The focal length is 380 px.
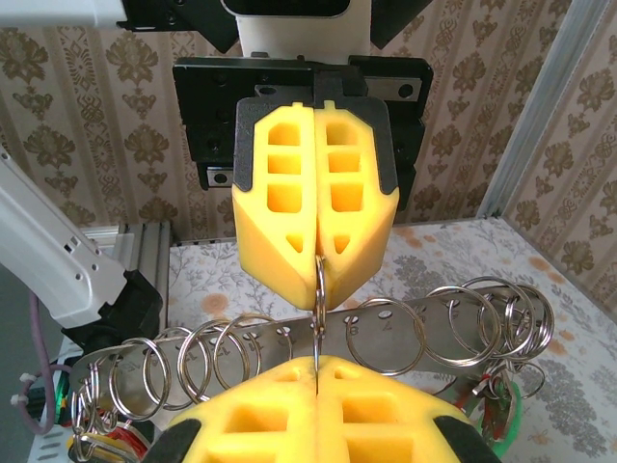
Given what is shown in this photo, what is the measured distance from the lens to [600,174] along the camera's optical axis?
0.668 m

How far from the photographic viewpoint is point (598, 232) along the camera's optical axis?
2.234ft

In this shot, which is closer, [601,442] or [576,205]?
[601,442]

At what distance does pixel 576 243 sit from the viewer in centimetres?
72.4

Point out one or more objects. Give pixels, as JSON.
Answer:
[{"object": "flat metal strip", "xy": [463, 323]}]

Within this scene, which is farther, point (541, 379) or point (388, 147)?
point (541, 379)

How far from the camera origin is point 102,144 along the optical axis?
593mm

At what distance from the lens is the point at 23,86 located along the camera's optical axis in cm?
51.8

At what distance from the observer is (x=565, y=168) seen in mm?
732

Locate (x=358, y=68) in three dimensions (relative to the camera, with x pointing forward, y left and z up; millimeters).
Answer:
(140, -17, 61)

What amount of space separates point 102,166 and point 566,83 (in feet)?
2.798

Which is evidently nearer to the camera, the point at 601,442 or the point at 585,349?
the point at 601,442

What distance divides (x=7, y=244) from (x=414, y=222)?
762 mm

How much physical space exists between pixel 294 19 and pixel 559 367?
607 mm

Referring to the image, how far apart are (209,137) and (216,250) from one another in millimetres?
528

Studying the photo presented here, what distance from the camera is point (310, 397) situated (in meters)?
0.070

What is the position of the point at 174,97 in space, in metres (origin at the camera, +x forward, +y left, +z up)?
(0.579, 0.212, 0.206)

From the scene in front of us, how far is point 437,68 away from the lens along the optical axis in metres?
0.662
